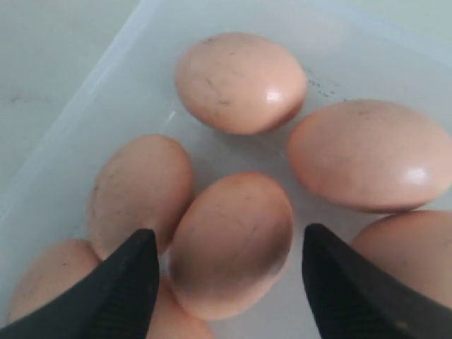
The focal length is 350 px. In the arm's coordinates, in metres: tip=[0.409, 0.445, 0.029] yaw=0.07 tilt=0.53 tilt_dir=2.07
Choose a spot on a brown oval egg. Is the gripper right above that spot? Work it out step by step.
Brown oval egg: at (241, 82)
Going straight down, the gripper lands at: (229, 253)
Offset right in the image ≈ 0.001 m
Offset up in the image ≈ 0.064 m
Image right, in the arm's axes = (cos(yaw), sin(yaw)) = (cos(0.07), sin(0.07)) = (0.998, 0.070)
Image up, in the arm's axes = (-sin(yaw), cos(yaw)) = (-0.070, 0.998)
Move = offset right * image right + offset up * image up = 0.001 * (0.998, 0.070) + 0.064 * (-0.070, 0.998) = (-0.003, 0.064) m
Target = tip + move = (0.409, 0.445) + (-0.003, 0.064) = (0.406, 0.509) m
Distance to move = sqrt((-0.003)^2 + 0.064^2) = 0.064 m
Lined up (within 0.02 m)? 0.064 >= 0.02, so no
